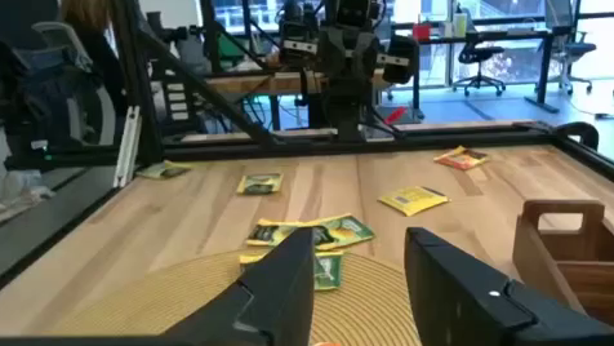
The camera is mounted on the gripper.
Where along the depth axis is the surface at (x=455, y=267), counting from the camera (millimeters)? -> ~80 mm.
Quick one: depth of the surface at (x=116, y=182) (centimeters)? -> ~69.1 cm.
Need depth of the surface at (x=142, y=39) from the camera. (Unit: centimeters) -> ~70.3 cm.
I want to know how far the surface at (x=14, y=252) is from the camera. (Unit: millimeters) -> ~496 mm.
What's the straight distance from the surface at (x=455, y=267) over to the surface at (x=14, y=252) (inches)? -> ~22.0 in.
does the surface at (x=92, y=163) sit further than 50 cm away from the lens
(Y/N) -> Y.
